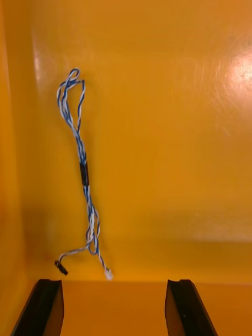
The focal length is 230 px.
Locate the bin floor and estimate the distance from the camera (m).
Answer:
[172, 131], 0.180 m

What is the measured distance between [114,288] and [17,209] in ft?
0.370

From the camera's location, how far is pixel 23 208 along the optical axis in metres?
0.190

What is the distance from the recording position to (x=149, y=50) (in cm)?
16.4

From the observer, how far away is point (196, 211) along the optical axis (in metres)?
0.198

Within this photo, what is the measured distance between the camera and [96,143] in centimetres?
17.9

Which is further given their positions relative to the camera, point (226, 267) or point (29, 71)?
point (226, 267)

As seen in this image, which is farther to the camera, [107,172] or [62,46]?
[107,172]

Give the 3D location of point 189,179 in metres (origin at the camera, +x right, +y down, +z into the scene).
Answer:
(0.051, 0.010, 0.191)

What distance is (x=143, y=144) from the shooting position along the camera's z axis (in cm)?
18.1

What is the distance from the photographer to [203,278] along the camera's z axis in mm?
218

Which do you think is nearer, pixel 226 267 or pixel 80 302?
pixel 80 302

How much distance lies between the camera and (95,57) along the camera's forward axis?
163 millimetres

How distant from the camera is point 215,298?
20.8 cm

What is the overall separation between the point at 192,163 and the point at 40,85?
128 mm

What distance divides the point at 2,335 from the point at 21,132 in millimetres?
148

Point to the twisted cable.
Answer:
(83, 174)

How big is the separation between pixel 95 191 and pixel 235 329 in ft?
0.507

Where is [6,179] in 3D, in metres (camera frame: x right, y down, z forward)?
(-0.090, 0.009, 0.171)
